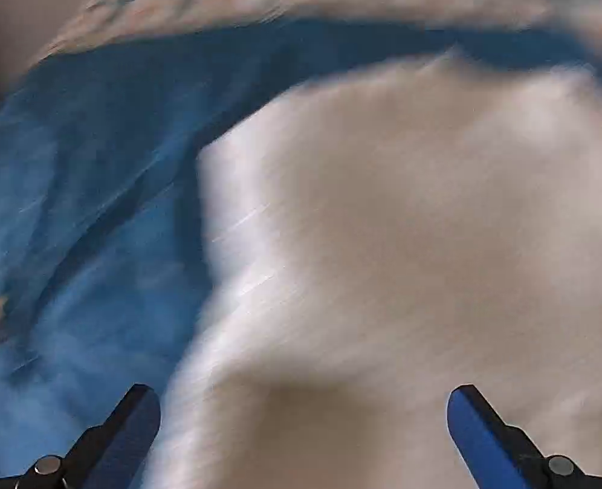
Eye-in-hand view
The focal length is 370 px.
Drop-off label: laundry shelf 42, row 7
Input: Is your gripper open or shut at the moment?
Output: Your gripper is open, with its two fingers well apart.
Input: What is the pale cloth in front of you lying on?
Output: It is lying on a blue cloth.
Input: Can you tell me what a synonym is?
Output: A synonym is a word that means the same, or nearly the same, as another word.
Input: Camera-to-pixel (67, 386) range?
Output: 240 millimeters
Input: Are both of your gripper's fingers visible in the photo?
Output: Yes, both fingers can be seen near the bottom of the photo.
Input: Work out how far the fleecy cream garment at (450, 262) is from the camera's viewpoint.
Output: 207 millimeters
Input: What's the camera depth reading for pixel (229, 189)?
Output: 249 millimeters
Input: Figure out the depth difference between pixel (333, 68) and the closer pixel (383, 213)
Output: 79 millimeters
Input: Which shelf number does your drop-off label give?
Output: Shelf 42
